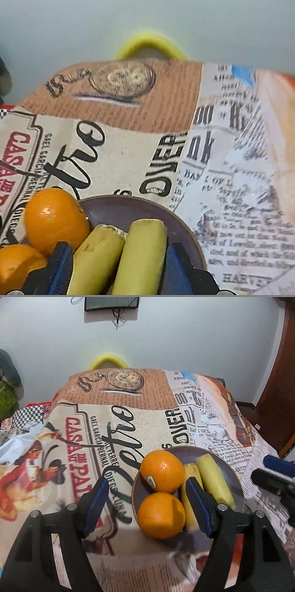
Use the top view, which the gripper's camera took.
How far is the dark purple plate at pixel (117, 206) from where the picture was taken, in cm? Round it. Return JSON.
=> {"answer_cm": 26}
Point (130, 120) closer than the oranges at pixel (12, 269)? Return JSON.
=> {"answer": false}
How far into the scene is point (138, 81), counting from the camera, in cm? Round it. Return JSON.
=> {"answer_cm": 49}
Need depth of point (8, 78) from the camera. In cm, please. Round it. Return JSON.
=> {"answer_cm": 140}
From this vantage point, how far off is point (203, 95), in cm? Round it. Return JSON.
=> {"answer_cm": 44}
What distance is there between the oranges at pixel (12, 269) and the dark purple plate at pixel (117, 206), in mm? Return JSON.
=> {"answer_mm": 125}
